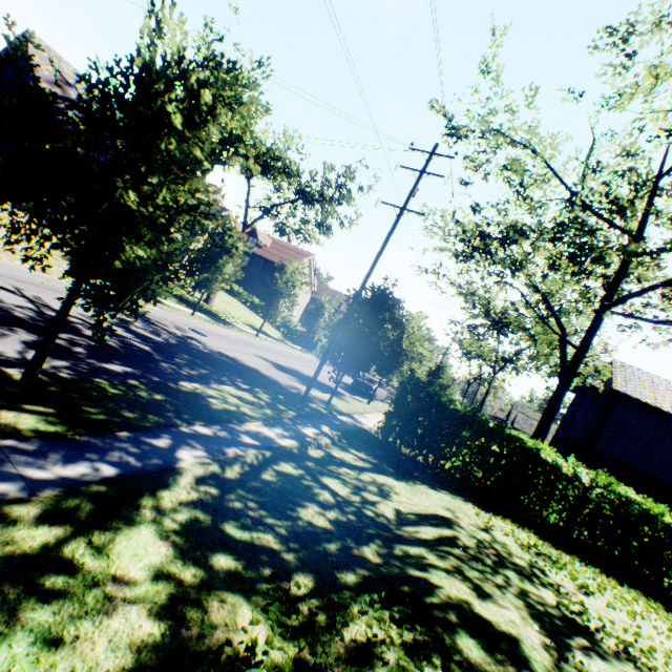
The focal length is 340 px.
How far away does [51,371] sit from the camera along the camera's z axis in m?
6.72

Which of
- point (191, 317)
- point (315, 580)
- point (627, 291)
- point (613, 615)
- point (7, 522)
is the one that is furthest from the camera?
point (191, 317)

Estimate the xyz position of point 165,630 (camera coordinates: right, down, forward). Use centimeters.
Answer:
(-160, 277, 316)

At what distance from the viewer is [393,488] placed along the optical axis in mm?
9688

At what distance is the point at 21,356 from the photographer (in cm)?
666

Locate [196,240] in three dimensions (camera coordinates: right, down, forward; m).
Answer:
(-2.46, -1.68, 5.95)

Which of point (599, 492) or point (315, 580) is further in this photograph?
point (599, 492)

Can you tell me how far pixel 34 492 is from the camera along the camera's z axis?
380cm

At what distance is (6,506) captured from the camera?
11.4ft

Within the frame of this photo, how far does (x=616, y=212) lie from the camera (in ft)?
32.4

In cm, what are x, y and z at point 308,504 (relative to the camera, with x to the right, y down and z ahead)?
(-55, 332, 662)

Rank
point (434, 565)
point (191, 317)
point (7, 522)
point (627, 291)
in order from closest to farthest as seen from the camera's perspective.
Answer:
point (7, 522)
point (434, 565)
point (627, 291)
point (191, 317)

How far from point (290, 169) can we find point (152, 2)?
26.7 metres

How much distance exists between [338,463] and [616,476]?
18.5m

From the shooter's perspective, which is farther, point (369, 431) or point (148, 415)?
point (369, 431)

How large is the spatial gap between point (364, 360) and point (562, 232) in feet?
29.9

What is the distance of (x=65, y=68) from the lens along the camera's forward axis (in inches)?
1064

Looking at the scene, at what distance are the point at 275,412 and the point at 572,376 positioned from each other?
1157cm

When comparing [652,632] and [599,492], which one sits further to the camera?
[599,492]

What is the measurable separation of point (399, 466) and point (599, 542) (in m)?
7.31

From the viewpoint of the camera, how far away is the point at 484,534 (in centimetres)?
845

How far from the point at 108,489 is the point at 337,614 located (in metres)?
3.31

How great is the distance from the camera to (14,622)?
2719mm
